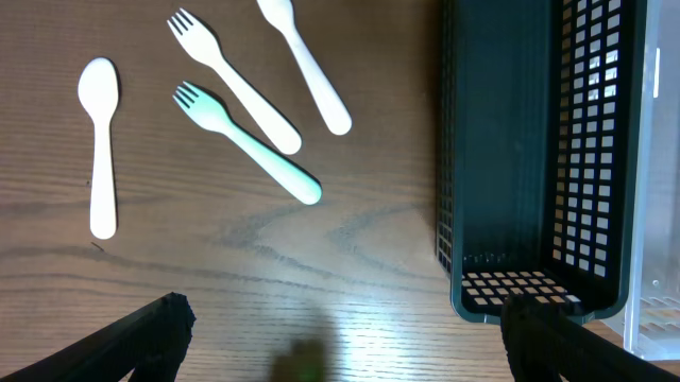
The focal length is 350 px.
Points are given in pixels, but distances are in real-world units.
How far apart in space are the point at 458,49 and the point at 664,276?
0.317 metres

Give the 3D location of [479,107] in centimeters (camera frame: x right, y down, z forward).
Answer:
(12.4, -7.6, 31.3)

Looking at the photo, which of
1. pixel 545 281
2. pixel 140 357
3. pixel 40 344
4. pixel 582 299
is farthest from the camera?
pixel 40 344

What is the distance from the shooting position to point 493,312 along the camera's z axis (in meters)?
0.246

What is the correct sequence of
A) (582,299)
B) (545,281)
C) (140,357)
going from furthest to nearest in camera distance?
1. (545,281)
2. (582,299)
3. (140,357)

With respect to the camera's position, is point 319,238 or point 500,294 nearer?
point 500,294

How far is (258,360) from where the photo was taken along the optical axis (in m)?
0.330

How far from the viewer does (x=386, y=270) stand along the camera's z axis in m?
0.326

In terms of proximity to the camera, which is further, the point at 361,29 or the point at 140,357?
the point at 361,29

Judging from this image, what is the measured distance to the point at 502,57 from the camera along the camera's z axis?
1.016ft

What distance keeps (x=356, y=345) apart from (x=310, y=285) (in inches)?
2.91

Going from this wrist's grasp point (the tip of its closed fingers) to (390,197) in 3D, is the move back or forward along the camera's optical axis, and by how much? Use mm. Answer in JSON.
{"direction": "forward", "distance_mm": 225}

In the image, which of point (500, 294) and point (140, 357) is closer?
point (140, 357)

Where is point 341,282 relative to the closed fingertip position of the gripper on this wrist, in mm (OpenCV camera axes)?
(0, 52, 231)

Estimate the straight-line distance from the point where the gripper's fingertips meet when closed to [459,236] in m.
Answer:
0.159

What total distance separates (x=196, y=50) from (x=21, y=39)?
0.151 meters

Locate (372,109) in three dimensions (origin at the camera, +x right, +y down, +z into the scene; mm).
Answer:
(27, -74, 313)

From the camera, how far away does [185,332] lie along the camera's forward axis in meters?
0.096

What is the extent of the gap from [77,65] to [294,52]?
0.192 metres

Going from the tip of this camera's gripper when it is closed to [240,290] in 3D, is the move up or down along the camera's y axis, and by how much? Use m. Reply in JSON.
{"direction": "down", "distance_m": 0.059}

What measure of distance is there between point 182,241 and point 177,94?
0.133m

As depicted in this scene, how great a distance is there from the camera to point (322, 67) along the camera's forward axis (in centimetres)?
30.8

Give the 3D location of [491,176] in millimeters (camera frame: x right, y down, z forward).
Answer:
(137, -14, 319)

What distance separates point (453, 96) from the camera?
250 mm

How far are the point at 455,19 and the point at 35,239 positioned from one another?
1.320 feet

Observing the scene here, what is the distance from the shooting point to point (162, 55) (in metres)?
0.302

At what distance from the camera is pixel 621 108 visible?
0.239m
